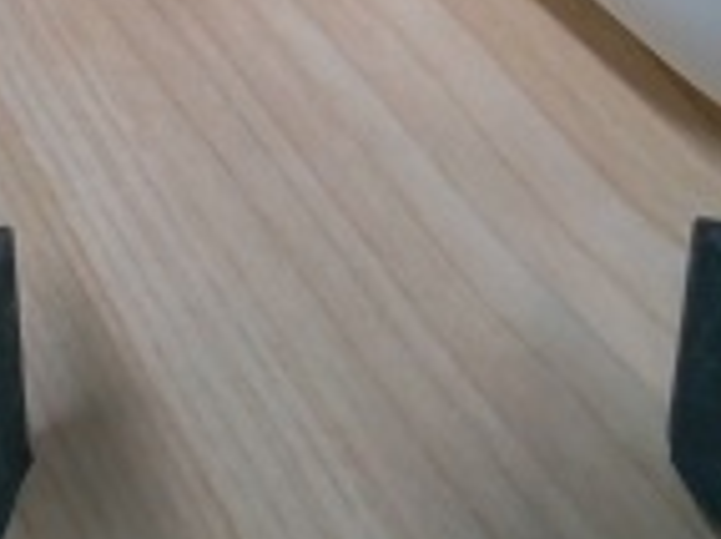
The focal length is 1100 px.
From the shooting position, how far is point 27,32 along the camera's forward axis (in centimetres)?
12.8

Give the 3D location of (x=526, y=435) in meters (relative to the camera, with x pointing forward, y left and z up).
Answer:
(0.110, -0.016, -0.016)

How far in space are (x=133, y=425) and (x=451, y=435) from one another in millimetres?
31

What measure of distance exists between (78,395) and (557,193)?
0.056 m

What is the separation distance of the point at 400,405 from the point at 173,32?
5.4 centimetres

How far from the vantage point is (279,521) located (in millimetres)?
103

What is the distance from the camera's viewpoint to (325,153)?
12.3 cm

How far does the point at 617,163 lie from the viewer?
0.126 meters

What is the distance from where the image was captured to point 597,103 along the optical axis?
0.130m

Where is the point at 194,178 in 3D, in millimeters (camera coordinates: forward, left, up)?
(121, 19, 10)

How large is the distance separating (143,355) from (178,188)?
0.066 ft

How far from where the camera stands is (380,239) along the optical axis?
0.119 meters

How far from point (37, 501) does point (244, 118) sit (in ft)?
0.159

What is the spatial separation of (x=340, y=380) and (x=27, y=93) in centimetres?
5.0

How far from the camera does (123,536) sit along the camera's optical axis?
0.333ft

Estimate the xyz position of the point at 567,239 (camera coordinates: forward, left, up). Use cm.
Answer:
(12.1, -2.2, 0.3)

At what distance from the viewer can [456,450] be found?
0.108 meters

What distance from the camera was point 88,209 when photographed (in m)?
0.118
